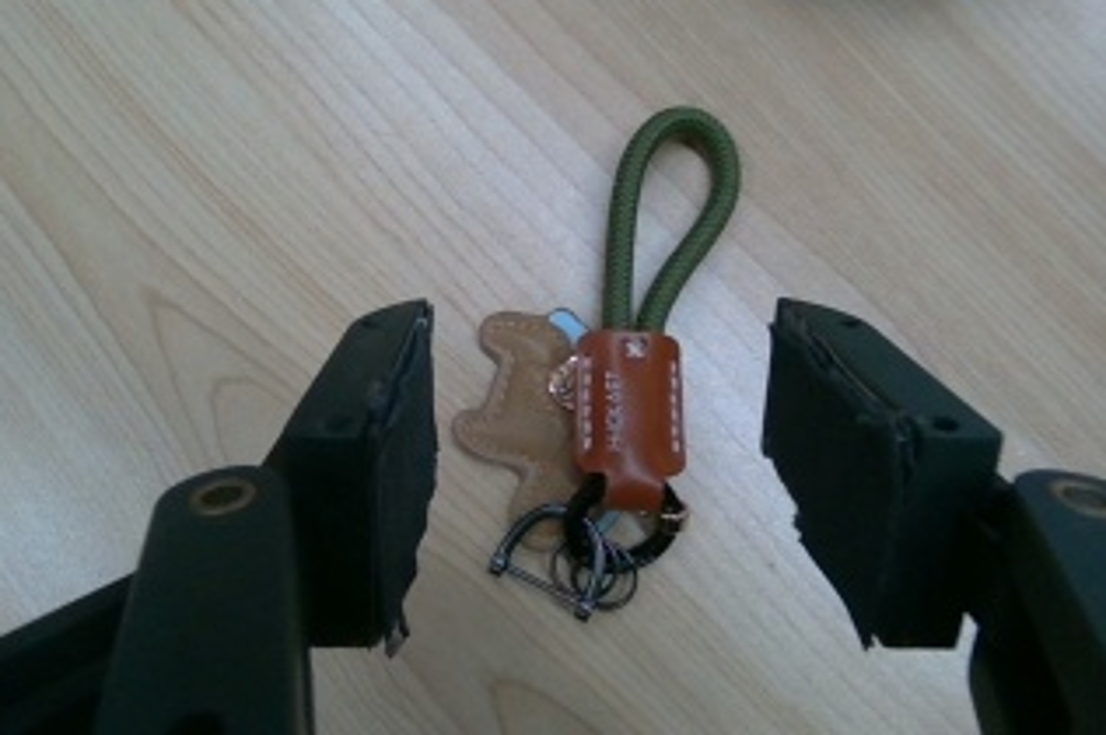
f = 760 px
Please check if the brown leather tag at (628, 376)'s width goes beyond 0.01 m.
Yes.
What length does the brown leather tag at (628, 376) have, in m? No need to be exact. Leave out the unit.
0.04
